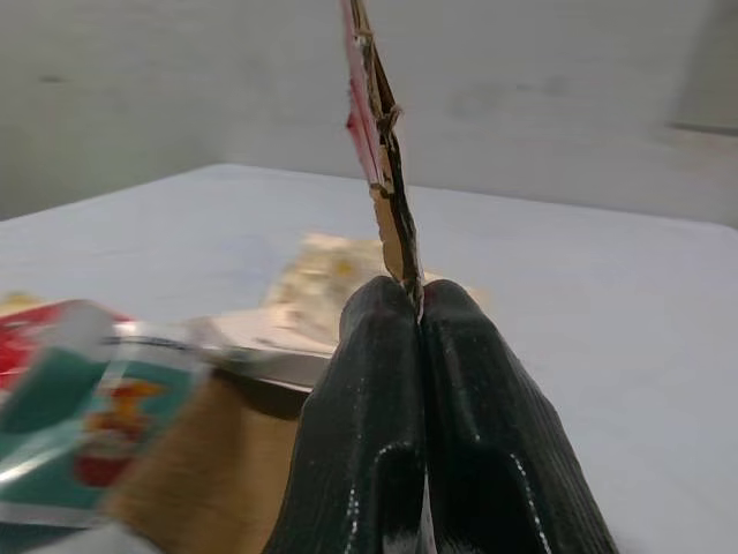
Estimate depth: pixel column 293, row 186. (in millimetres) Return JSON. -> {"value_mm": 754}
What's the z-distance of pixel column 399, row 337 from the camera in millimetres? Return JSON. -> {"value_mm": 70}
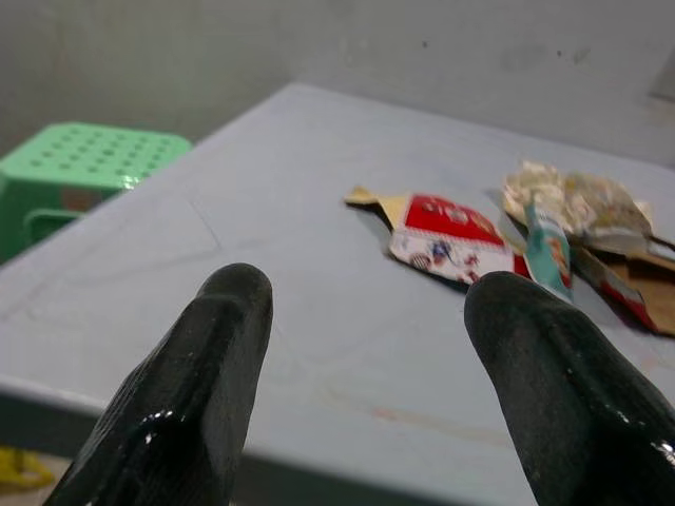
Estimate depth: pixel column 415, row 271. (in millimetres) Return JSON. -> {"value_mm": 312}
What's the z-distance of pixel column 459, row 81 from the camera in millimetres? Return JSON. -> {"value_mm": 882}
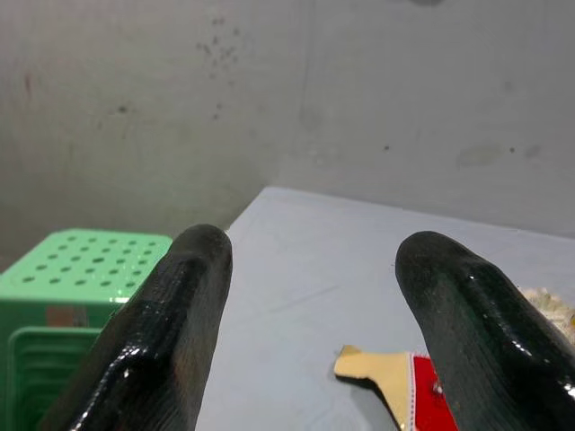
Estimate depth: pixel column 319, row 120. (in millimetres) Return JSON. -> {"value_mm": 817}
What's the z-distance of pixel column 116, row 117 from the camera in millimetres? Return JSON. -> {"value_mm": 834}
